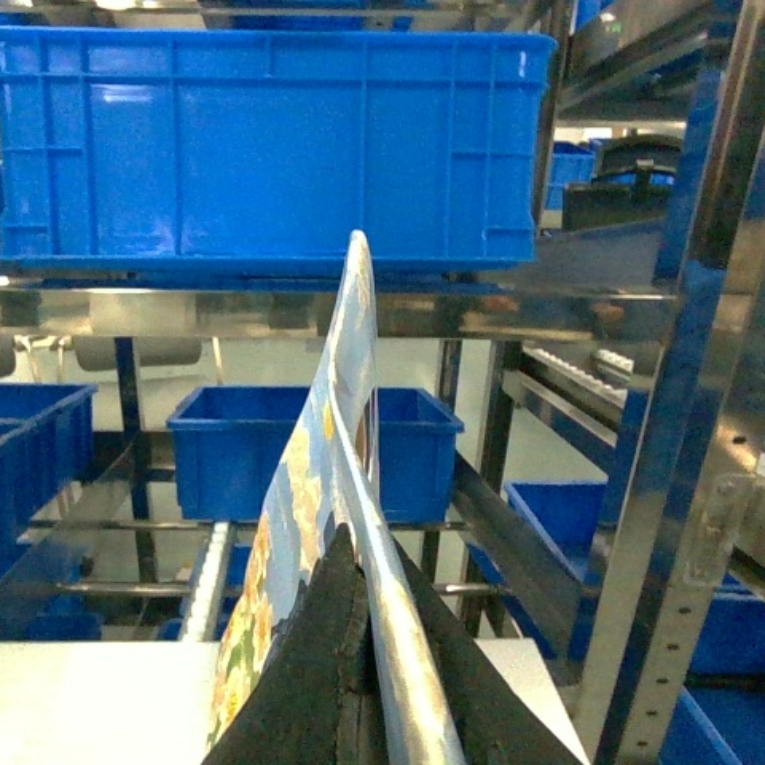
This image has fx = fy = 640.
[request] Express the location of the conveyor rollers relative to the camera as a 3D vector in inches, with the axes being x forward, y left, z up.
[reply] (33.2, 5.0, -9.9)
